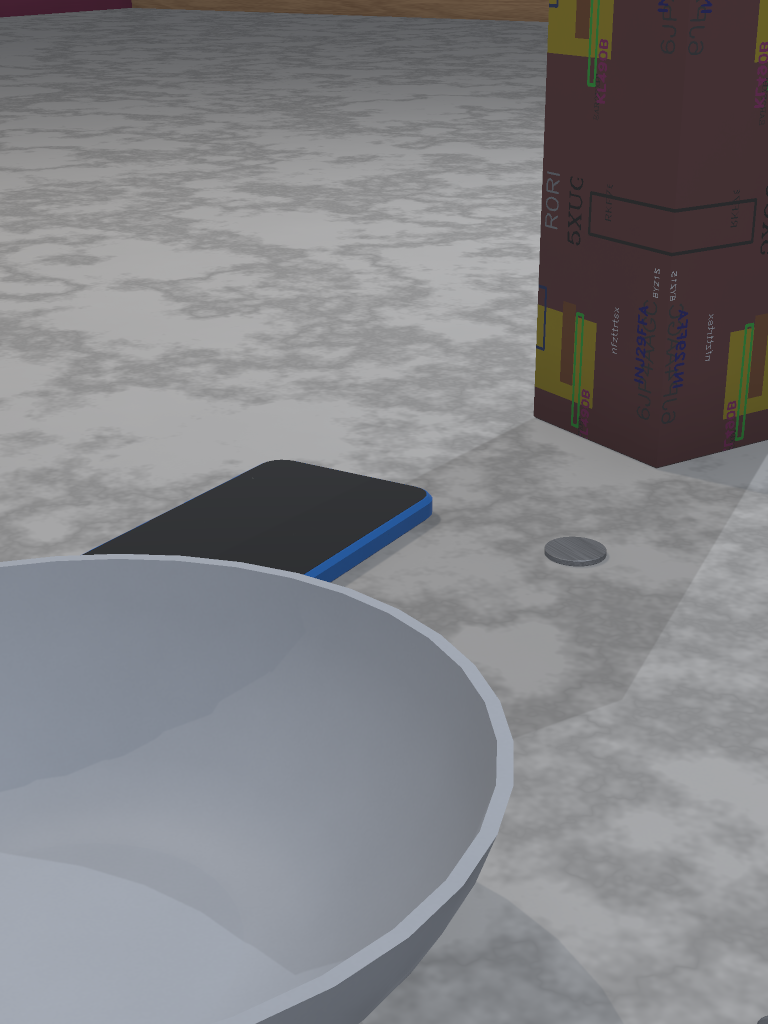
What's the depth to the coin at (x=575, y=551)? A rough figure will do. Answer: about 0.47 m
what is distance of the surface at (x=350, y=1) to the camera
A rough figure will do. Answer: about 3.20 m
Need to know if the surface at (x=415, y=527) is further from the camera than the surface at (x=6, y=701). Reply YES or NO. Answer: YES
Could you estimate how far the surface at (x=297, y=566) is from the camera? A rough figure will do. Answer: about 0.44 m
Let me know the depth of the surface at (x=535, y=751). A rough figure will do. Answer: about 0.36 m
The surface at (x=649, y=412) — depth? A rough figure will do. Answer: about 0.54 m
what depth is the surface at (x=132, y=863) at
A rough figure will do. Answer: about 0.31 m
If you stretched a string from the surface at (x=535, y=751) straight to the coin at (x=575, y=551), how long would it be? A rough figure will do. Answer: about 0.12 m
